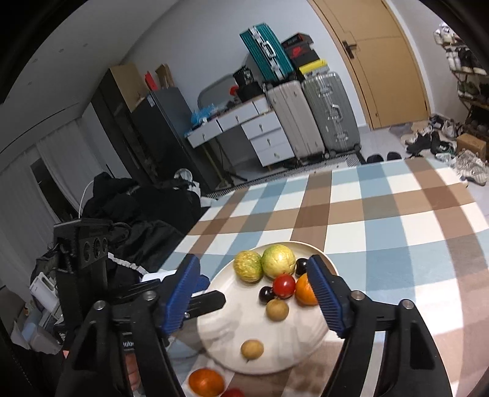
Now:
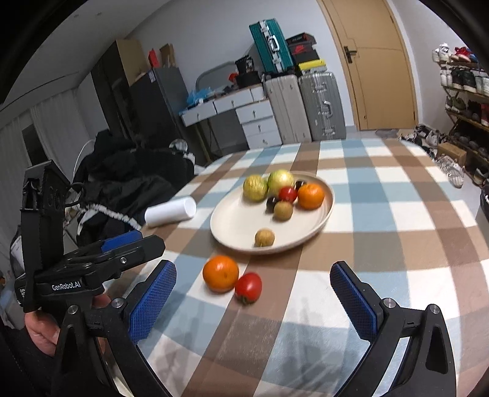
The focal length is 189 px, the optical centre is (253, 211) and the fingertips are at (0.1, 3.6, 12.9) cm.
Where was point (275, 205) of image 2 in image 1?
[268, 302]
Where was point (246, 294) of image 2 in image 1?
out of view
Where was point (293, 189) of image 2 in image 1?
[291, 278]
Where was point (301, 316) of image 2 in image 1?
out of view
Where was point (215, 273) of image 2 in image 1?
[201, 387]
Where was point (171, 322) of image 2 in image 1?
out of view
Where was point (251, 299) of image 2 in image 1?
out of view
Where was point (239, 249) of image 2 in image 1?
[224, 363]
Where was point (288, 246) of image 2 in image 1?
[277, 367]
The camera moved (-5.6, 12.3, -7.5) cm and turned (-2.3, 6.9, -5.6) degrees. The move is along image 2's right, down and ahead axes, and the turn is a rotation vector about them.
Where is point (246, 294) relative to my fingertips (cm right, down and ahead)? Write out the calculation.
Same point in image 1: out of view, so can't triangulate
Estimated depth ~ 19.3 cm
Right of the camera ~ -0.7 cm
Down from the camera ~ 9.1 cm
Offset = (right, down, depth) - fingertips = (-0.7, 9.1, 19.3) - (0.1, 3.6, 12.9) = (-0.8, 5.5, 6.4) cm
Between the fingers? no
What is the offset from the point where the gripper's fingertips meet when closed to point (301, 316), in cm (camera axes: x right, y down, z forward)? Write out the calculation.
Same point in image 1: out of view, so can't triangulate
Estimated depth ~ 17.5 cm
Right of the camera ~ 5.1 cm
Down from the camera ~ 11.3 cm
Offset = (right, down, depth) - fingertips = (5.1, 11.3, 17.5) - (0.1, 3.6, 12.9) = (5.0, 7.7, 4.6) cm
Between the fingers? no
